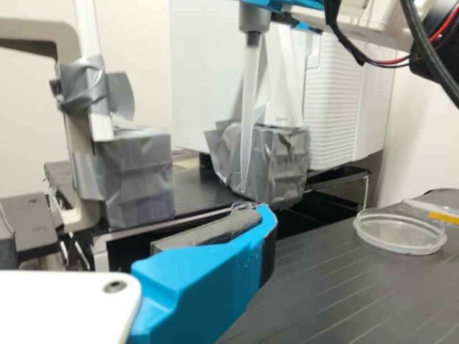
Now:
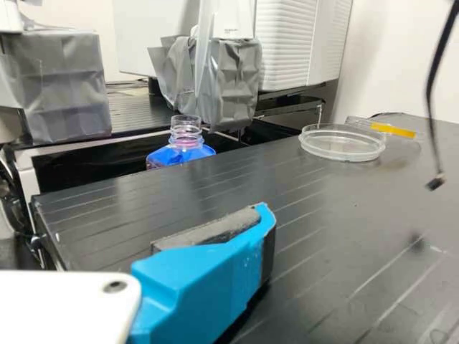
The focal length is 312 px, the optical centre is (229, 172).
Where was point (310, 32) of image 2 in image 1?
[356, 114]
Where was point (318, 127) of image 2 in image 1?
[372, 212]
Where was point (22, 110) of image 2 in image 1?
[104, 201]
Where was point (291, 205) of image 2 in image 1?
[359, 313]
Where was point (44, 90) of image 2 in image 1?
[123, 184]
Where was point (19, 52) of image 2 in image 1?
[106, 154]
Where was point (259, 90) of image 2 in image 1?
[308, 169]
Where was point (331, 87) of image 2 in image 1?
[376, 157]
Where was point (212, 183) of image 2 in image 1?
[276, 280]
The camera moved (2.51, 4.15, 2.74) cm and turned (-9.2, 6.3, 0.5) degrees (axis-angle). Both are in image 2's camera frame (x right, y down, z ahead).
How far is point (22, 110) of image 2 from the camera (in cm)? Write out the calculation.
In image 1: (104, 201)
Lens distortion: small
Without the rotation = (104, 201) rotated by (9.2, -6.3, -0.5) degrees = (63, 152)
Shift in y = 152 - 110 = 42 px
Pixels from centre = 152 - 172 = -20 px
Depth = (focal length * move down - pixels from centre * move ahead) / shift = (312 * 4.15 - (-20) * 2.74) / 42 = (1294.8 - (-54.8)) / 42 = 1349.6 / 42 = 32.1 cm
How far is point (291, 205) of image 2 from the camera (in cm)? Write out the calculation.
In image 1: (359, 313)
Lens distortion: small
Without the rotation = (359, 313) rotated by (9.2, -6.3, -0.5) degrees = (315, 251)
Shift in y = 251 - 205 = 46 px
Pixels from centre = 251 - 172 = 79 px
Depth = (focal length * move down - pixels from centre * move ahead) / shift = (312 * 4.15 - 79 * 2.74) / 46 = (1294.8 - 216.46) / 46 = 1078.34 / 46 = 23.4 cm
